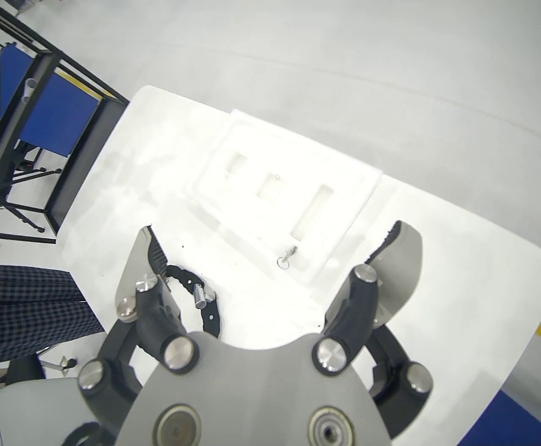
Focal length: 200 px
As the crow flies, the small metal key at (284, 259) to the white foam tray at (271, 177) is 14.5 cm.
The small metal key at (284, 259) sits 31.4 cm from the camera.
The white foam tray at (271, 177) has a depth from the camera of 35.9 cm.
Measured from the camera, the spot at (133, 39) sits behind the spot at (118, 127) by 131.7 cm.
